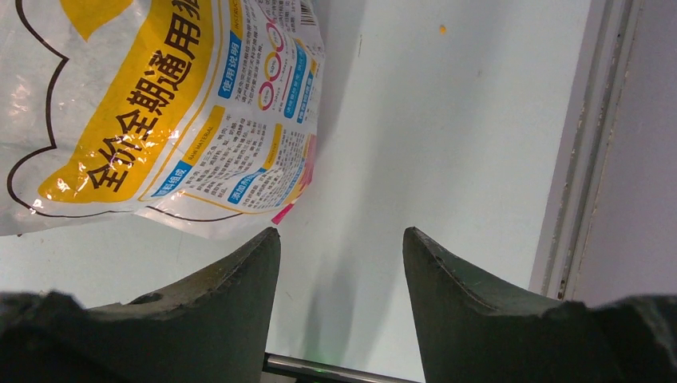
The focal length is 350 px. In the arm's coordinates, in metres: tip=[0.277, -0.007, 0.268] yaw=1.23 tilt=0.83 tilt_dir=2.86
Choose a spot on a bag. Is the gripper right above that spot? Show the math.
Bag: pixel (160, 112)
Where the gripper would land: (357, 194)
Offset right in the picture: about -0.089 m
Offset up in the picture: about 0.057 m
Picture right, in the arm's axes = (cos(yaw), sin(yaw)) = (cos(1.23), sin(1.23)) = (0.334, 0.942)
Picture up, in the arm's axes = (-sin(yaw), cos(yaw)) = (-0.942, 0.334)
Move = offset right * picture right + offset up * picture up = -0.089 * (0.334, 0.942) + 0.057 * (-0.942, 0.334) = (-0.083, -0.065) m
Target = tip + move = (0.277, -0.007) + (-0.083, -0.065) = (0.194, -0.072) m
Distance to move = sqrt((-0.083)^2 + (-0.065)^2) = 0.105 m
Lined up (within 0.02 m)? 0.105 >= 0.02, so no
